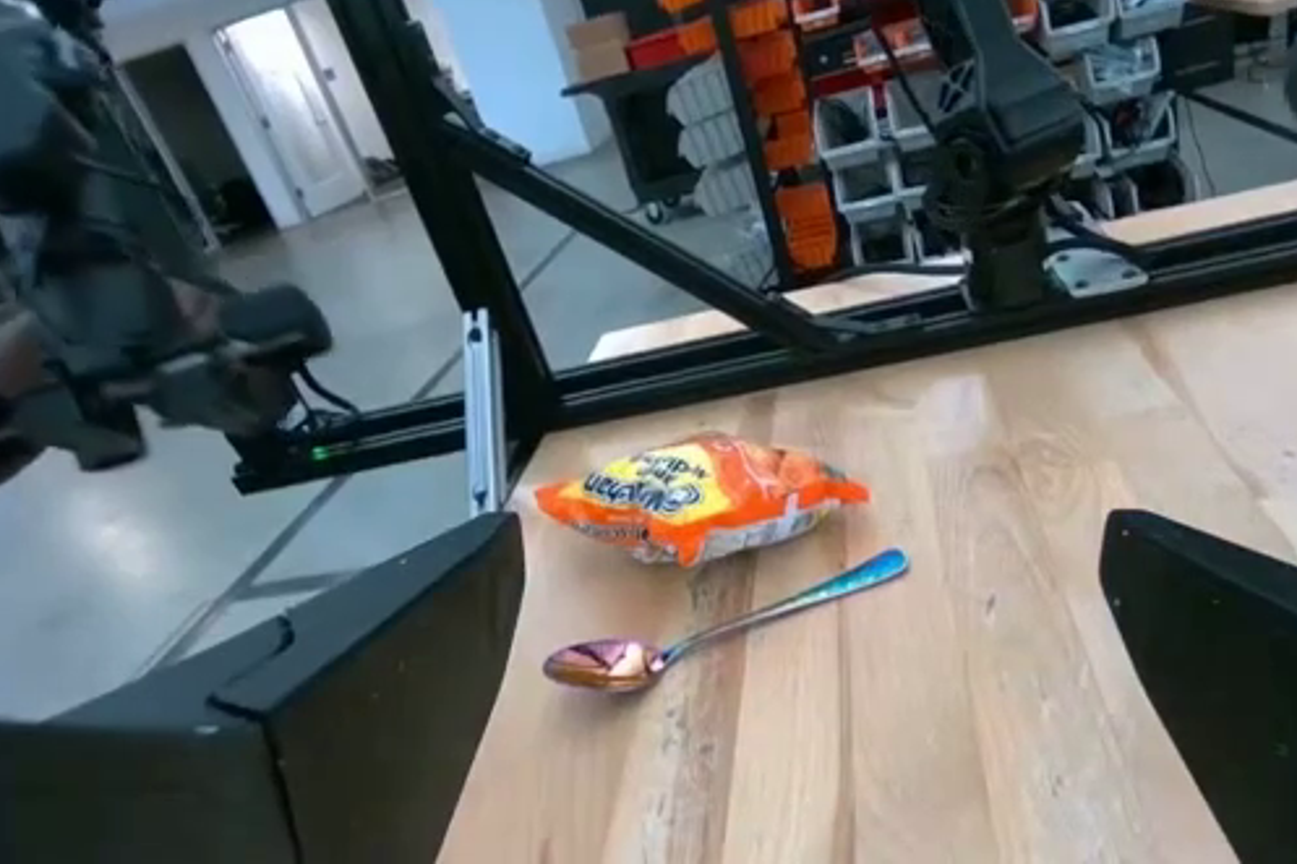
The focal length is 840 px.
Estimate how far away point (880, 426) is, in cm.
52.0
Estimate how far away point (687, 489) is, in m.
0.41
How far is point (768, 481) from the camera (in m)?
0.42
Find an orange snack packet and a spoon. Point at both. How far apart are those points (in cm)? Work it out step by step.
Orange snack packet: at (711, 497), depth ≈ 40.6 cm
Spoon: at (611, 664), depth ≈ 37.3 cm
Gap across the image ≈ 8.3 cm
Depth gap = 40.6 − 37.3 = 3.3 cm
Total distance = √(gap across the image² + depth gap²) = √(8.3² + 3.3²) = 8.9 cm
